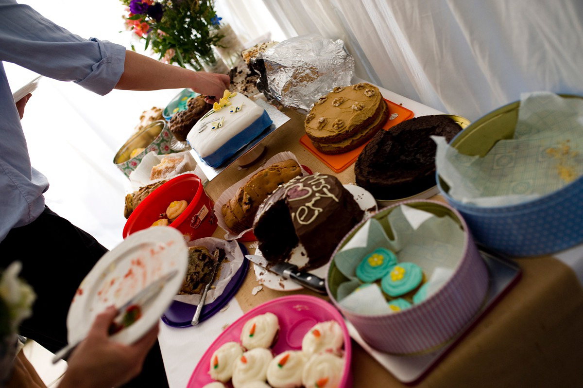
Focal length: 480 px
Measured across, the round striped cake tin at (429, 311) comes to 18.7 cm.
In real life, the white plate with crumbs at (130, 281) is about 20.1 cm long.
The round striped cake tin at (429, 311) and the white plate with crumbs at (130, 281) are 38.6 cm apart.
